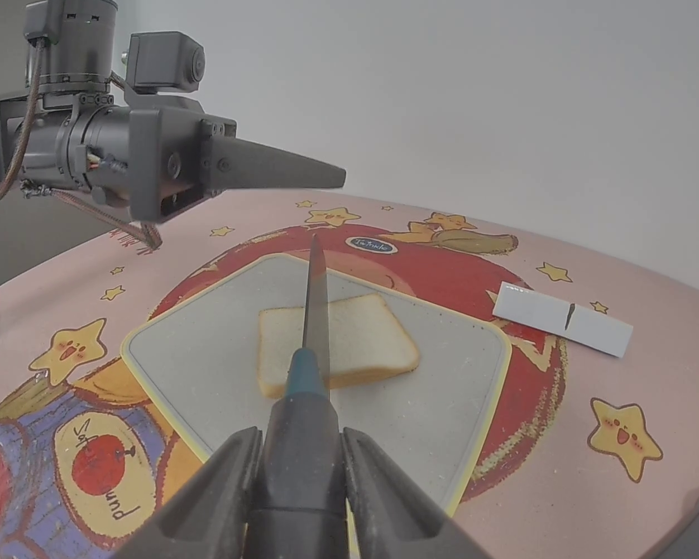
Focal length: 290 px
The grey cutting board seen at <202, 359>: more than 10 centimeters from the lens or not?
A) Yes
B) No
A
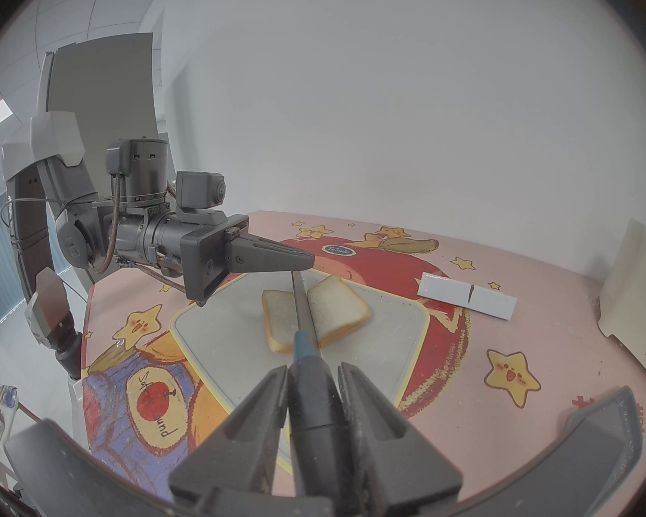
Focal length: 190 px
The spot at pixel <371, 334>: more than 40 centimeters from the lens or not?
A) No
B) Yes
A
